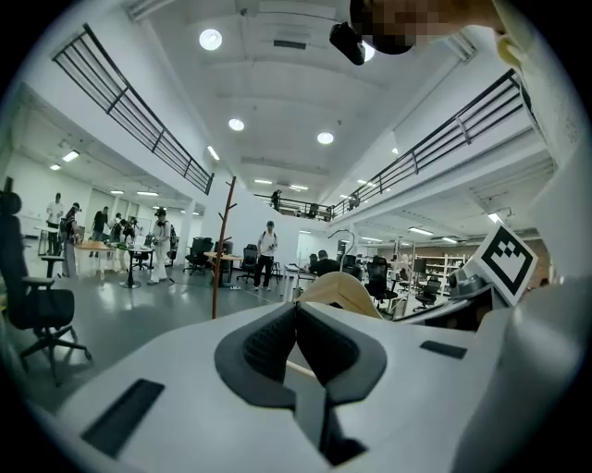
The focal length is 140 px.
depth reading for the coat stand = 112 centimeters
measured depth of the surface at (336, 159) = 593 centimeters
